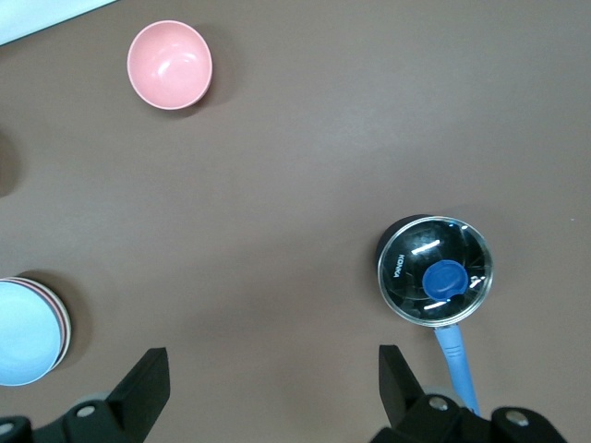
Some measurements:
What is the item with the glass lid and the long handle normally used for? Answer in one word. Cooking
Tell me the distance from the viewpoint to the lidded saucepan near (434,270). approx. 49.9cm
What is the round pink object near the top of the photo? A bowl
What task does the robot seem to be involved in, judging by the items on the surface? Handling kitchenware
